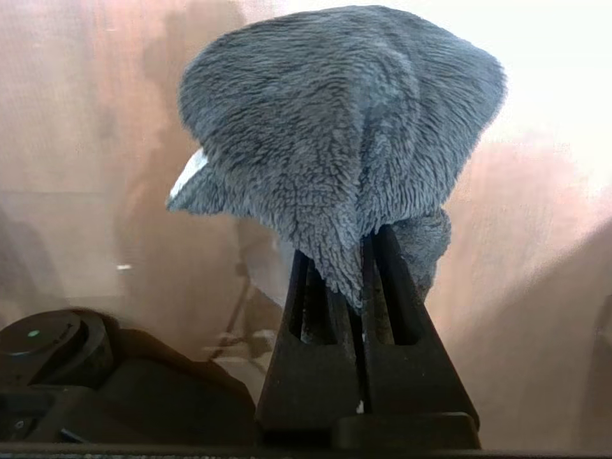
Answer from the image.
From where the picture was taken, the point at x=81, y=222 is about 0.500m away.
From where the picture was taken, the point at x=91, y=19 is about 0.405m away.
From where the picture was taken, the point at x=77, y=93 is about 0.435m away.
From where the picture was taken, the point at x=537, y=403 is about 0.667m away.
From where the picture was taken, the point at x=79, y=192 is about 0.483m away.
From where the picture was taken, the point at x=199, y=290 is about 0.539m away.
